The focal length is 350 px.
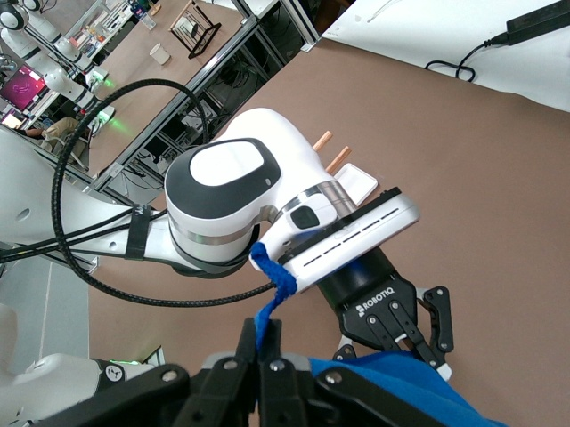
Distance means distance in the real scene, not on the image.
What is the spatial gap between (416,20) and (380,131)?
14.81 inches

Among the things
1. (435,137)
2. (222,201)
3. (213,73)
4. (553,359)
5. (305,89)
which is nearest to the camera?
(222,201)

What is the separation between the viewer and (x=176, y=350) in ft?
2.640

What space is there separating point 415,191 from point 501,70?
307 mm

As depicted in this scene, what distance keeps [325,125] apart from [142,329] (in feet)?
2.391

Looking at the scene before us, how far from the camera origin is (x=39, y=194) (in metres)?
0.326

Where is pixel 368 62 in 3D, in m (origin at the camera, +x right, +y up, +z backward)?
(0.223, 0.421, -0.946)

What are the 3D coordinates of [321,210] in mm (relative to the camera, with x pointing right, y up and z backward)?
(28, 4, -292)

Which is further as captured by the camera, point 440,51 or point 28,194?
point 440,51

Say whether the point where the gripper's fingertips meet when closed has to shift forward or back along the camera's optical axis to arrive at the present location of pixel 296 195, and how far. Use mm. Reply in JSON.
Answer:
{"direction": "forward", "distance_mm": 135}

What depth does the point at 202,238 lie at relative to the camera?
311 mm

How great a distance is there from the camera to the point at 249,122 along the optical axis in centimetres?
34.8

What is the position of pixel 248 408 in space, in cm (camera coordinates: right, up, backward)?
(-1.4, -7.3, -12.9)

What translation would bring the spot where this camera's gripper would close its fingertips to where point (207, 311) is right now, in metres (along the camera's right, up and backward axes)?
(-0.176, -0.169, -0.646)

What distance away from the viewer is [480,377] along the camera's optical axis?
1.501 feet

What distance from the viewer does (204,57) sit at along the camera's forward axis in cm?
173.2

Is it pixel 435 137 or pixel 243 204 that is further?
pixel 435 137

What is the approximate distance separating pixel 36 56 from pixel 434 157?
1.927 m

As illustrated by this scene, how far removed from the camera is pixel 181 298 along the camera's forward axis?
2.915 feet

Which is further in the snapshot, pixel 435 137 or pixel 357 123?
pixel 357 123

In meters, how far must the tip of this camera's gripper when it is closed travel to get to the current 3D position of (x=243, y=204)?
0.148

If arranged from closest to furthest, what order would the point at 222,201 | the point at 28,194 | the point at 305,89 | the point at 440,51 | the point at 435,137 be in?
the point at 222,201 < the point at 28,194 < the point at 435,137 < the point at 440,51 < the point at 305,89

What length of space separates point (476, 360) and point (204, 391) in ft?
1.601

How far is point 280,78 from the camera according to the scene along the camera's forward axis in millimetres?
1179

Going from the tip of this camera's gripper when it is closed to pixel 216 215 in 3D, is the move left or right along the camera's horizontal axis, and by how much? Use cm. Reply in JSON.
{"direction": "left", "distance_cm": 4.8}

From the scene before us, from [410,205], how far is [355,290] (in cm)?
9.7

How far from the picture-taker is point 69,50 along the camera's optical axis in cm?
208.5
